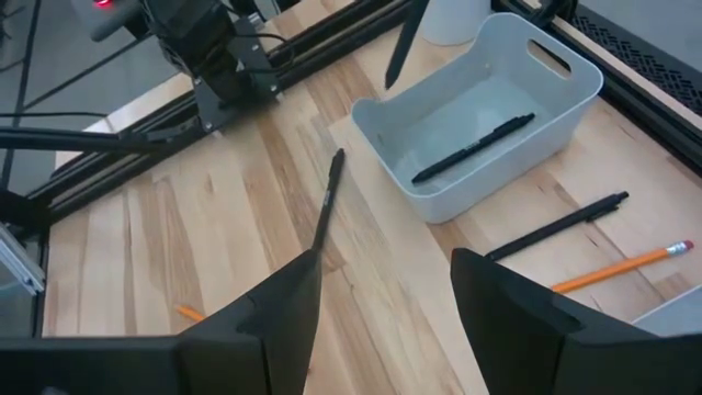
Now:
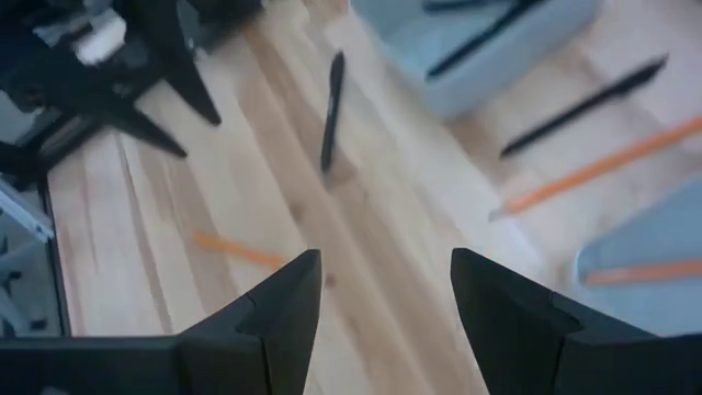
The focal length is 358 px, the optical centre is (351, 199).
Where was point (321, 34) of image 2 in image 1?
[327, 131]
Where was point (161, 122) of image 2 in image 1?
[169, 191]
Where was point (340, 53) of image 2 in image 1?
[341, 150]
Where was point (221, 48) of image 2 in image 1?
[235, 133]
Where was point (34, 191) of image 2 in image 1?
[34, 243]
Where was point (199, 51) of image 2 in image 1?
[215, 132]
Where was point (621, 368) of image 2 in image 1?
on the gripper
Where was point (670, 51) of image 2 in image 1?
[629, 188]
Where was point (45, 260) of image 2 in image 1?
[29, 315]
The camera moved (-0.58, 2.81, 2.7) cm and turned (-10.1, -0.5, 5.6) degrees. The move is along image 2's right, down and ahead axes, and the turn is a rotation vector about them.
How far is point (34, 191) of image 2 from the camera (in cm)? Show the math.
In image 1: (34, 243)
Lens distortion: small
Corrected for the turn = (34, 243) rotated by (10.1, 0.5, -5.6) degrees = (46, 210)
Parallax in y = 210 - 191 = 19 px
Pixels from centre = 210 - 199 = 11 px
Depth = (focal length × move down - pixels from centre × move ahead) / parallax = (358 × 2.81 - 11 × 2.7) / 19 = (1005.98 - 29.7) / 19 = 976.28 / 19 = 51.4 cm
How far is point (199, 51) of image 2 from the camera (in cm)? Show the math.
In image 1: (215, 132)
Lens distortion: small
Corrected for the turn = (215, 132) rotated by (10.1, 0.5, -5.6) degrees = (203, 79)
Parallax in y = 79 - 51 = 28 px
Pixels from centre = 79 - 199 = -120 px
Depth = (focal length × move down - pixels from centre × move ahead) / parallax = (358 × 2.81 - (-120) × 2.7) / 28 = (1005.98 - (-324)) / 28 = 1329.98 / 28 = 47.5 cm
